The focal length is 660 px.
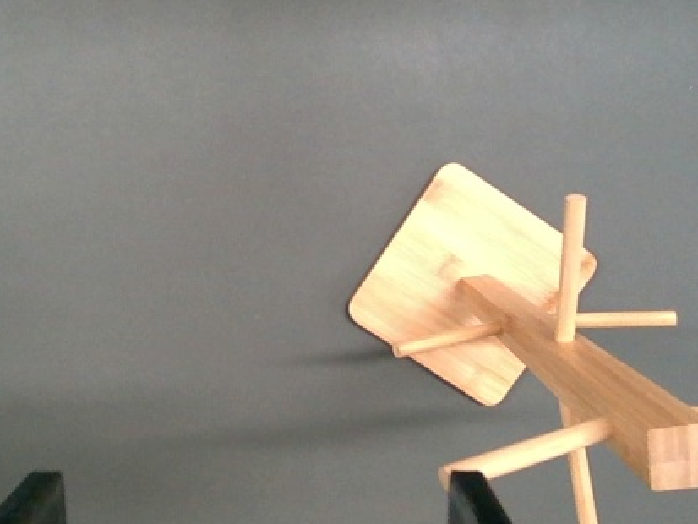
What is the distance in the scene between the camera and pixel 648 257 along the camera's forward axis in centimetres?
59.7

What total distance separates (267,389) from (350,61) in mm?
298

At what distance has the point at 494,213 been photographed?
0.57 meters

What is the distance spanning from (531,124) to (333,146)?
0.17m

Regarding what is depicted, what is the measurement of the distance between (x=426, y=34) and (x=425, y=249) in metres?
0.18

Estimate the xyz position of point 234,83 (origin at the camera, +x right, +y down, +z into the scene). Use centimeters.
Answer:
(-9.9, -15.4, 55.6)

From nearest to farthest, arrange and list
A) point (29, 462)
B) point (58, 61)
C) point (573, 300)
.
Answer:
point (573, 300) → point (58, 61) → point (29, 462)

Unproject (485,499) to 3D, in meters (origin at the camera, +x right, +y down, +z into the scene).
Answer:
(0.028, 0.049, 0.136)

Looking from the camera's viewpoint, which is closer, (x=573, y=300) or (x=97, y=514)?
(x=573, y=300)

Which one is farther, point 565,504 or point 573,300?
point 565,504

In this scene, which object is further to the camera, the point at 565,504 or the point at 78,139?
the point at 565,504

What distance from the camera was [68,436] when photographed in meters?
0.58

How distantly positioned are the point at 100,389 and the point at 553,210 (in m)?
0.43

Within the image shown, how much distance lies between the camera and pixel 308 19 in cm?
55.4

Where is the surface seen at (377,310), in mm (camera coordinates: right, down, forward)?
(24, 42, 580)

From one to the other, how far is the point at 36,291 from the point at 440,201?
0.37 metres

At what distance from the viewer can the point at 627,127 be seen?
1.911 feet

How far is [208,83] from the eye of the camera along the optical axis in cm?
55.4

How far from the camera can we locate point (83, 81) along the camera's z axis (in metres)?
0.55

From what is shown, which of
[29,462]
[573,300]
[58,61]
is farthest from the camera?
[29,462]

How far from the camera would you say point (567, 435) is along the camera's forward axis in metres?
0.28

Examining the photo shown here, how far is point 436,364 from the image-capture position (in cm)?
59.0

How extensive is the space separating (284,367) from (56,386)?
0.21 metres
